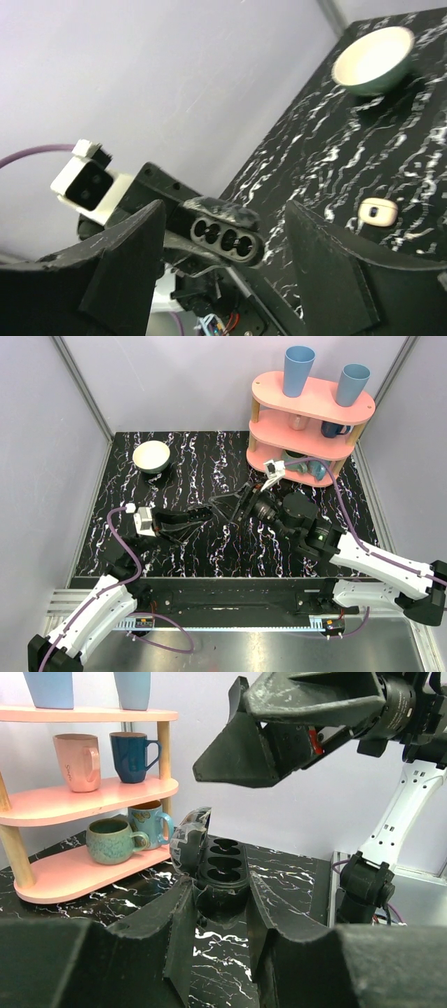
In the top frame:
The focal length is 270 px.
In the photo, the charging case located at 376,210 is found to the right of the gripper.
The along-axis distance from the fingertips to the charging case located at 376,210 works out to 6.0 inches.
